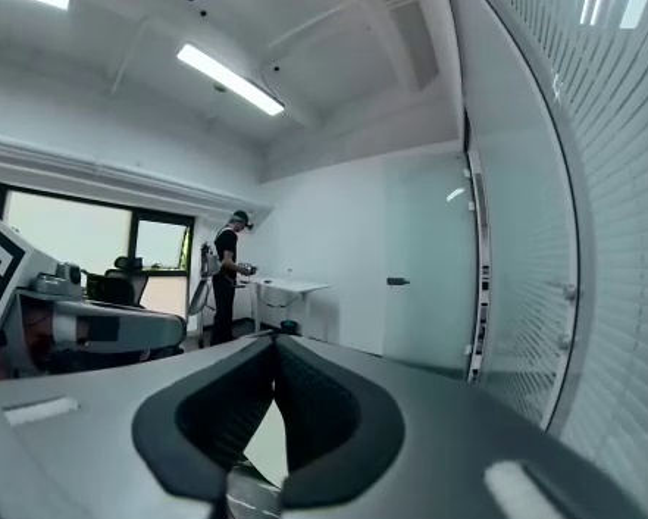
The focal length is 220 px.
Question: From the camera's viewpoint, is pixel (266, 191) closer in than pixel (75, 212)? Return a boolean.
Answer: false

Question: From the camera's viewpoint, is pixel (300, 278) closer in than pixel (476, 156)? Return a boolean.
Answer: false

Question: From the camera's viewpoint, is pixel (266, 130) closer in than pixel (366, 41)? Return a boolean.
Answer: false

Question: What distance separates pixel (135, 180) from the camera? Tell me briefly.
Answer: The depth of pixel (135, 180) is 1.73 m.

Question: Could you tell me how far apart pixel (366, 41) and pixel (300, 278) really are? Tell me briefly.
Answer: The segment joining pixel (366, 41) and pixel (300, 278) has a length of 2.97 m.

